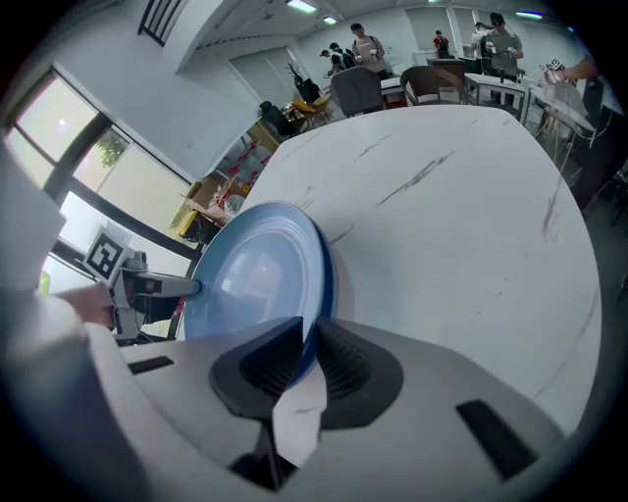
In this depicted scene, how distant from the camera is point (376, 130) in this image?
0.859ft

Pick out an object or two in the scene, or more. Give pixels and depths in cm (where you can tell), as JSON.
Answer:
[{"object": "chair", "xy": [358, 88]}, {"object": "plate", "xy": [260, 278], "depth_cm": 17.3}]

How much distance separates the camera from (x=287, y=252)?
0.516 feet

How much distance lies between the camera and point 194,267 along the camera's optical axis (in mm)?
2075

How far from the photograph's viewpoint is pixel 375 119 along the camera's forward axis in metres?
0.284

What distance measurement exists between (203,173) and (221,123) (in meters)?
0.999

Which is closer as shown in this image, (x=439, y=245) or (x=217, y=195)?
(x=439, y=245)

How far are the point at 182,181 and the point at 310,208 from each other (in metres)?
2.773

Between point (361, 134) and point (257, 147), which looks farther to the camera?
point (257, 147)

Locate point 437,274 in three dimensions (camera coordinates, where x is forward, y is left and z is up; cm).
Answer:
(12.3, -12.6, -2.8)

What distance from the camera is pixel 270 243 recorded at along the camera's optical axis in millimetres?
173

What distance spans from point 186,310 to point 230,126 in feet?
10.295

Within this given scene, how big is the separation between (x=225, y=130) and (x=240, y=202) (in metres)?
1.753

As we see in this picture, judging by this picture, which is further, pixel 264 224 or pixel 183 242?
pixel 183 242

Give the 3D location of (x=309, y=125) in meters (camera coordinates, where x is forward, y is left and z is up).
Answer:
(3.114, 0.069, 3.053)

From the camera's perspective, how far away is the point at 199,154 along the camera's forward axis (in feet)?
5.651

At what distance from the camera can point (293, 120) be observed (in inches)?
110.23

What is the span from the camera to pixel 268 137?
2.131 meters
